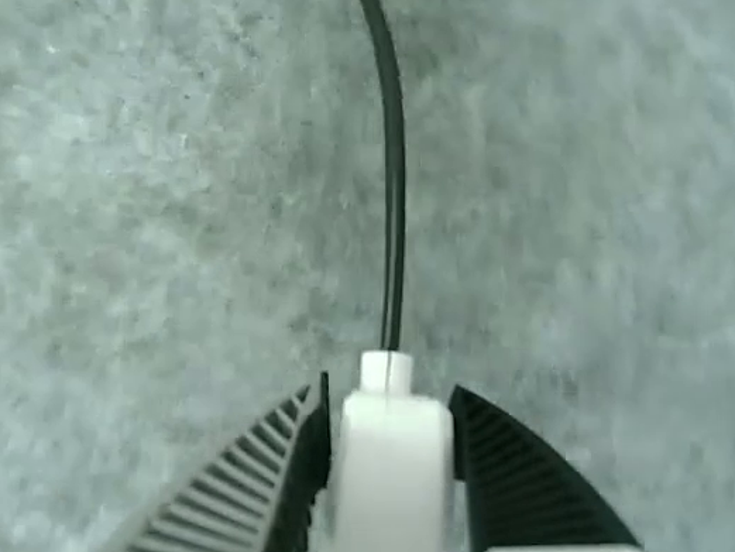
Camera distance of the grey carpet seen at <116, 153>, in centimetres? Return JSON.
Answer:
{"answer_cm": 13.0}
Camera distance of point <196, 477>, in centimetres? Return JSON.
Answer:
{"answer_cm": 9.2}
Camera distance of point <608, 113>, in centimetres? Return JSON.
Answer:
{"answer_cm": 12.7}
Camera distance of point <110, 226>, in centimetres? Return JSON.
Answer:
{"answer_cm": 13.3}
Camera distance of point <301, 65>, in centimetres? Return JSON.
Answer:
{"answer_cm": 12.6}
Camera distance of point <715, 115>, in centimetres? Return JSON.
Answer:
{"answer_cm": 12.5}
